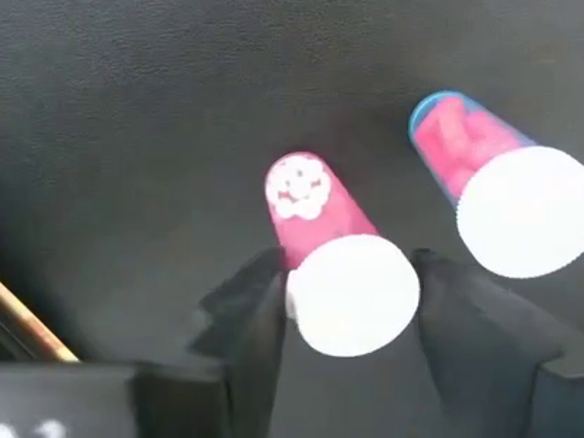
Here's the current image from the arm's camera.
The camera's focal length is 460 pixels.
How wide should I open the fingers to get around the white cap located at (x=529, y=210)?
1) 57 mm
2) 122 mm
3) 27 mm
3) 27 mm
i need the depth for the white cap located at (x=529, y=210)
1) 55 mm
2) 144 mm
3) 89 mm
3) 89 mm
